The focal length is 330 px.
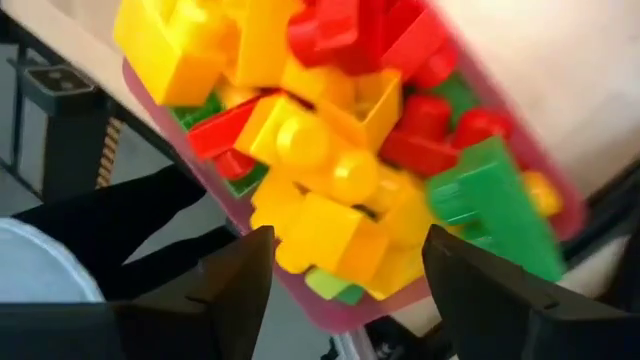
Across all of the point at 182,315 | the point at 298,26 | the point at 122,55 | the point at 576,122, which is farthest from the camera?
the point at 122,55

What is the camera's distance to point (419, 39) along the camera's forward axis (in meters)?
0.149

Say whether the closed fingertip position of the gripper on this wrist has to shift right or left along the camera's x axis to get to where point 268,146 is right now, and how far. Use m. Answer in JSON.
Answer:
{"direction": "left", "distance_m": 0.036}

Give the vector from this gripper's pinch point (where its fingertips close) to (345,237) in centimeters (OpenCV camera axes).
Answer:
(0.2, 1.0, 5.7)

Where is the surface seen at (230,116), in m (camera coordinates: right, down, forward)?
(-0.053, -0.038, 0.190)

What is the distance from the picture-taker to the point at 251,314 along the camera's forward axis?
8.0 centimetres

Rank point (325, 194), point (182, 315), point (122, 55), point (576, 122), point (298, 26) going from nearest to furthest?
point (182, 315) < point (298, 26) < point (325, 194) < point (576, 122) < point (122, 55)

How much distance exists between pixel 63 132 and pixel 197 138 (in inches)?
74.32

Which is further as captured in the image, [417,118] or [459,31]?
[459,31]

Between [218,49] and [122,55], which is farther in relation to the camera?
[122,55]

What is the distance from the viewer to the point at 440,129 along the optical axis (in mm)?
176

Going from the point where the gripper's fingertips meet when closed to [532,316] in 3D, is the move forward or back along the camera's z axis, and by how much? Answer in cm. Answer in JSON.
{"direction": "back", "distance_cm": 5.0}

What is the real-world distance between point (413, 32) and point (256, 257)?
0.124m

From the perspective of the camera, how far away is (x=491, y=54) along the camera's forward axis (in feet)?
0.672

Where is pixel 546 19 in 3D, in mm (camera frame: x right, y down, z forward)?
(133, -95, 188)

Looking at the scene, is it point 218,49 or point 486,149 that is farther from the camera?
point 218,49

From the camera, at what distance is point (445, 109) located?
17.4cm

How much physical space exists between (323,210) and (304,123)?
0.047 m

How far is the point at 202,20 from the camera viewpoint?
0.563 feet

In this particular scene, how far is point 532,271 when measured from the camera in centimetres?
15.2

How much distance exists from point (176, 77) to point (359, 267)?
14.8 centimetres

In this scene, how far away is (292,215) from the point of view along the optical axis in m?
0.194

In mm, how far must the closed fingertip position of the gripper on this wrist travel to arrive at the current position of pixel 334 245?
62

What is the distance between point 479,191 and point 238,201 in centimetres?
15.6

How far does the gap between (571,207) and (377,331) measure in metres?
0.176

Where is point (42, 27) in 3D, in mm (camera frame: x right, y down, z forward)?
(-308, -171, 356)

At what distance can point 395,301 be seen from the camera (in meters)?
0.228
